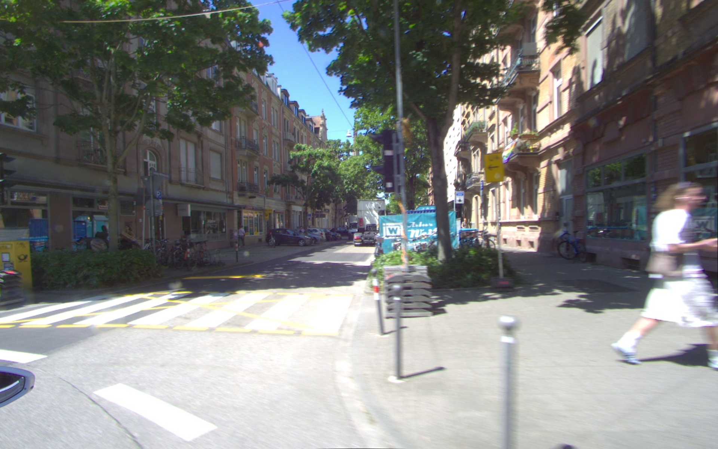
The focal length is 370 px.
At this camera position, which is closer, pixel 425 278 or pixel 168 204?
pixel 425 278

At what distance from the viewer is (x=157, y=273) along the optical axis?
1278cm

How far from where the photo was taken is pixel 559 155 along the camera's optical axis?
13661 mm

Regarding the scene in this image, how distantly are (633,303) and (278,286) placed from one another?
8.13 meters

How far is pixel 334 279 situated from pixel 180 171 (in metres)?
17.1

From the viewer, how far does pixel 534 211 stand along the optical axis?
16384 mm

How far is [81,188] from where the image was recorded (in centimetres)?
1475

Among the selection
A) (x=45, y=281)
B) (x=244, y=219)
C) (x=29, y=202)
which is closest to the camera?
(x=45, y=281)

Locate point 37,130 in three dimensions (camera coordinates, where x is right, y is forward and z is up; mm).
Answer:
(-12739, 14506, 3819)

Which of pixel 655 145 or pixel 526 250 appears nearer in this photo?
pixel 655 145

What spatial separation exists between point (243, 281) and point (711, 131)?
11.6 metres

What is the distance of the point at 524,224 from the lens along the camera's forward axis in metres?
17.9

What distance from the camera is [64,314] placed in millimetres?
7239

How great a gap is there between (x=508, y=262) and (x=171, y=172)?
1972 centimetres

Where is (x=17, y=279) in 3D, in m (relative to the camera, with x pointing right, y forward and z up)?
(-8.53, 9.16, -1.15)

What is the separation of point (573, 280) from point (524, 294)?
2323mm

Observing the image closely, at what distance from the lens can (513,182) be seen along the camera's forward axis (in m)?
19.7

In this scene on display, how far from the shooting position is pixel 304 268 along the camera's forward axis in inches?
568

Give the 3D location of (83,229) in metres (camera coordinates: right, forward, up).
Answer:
(-13.87, 18.44, 0.11)

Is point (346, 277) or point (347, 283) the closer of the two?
point (347, 283)

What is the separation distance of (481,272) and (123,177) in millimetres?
18254

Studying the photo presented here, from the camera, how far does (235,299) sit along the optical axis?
322 inches

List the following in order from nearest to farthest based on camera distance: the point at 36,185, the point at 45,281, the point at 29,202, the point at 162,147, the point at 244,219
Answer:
the point at 45,281
the point at 36,185
the point at 29,202
the point at 162,147
the point at 244,219
